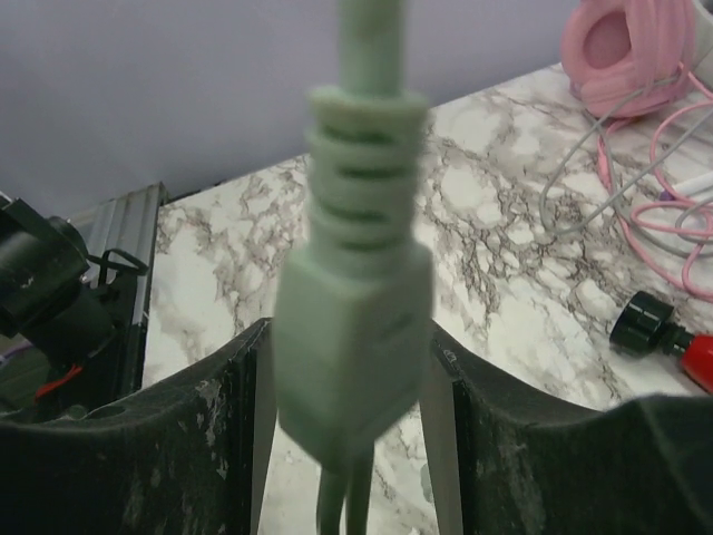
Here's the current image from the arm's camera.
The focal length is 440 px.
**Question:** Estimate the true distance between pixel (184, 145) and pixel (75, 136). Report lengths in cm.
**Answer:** 13.4 cm

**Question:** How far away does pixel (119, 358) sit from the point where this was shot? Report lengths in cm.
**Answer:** 39.3 cm

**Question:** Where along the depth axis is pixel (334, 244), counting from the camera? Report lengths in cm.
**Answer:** 8.7 cm

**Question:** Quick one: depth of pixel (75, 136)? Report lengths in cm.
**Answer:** 56.6 cm

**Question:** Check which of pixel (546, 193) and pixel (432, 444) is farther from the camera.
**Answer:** Pixel (546, 193)

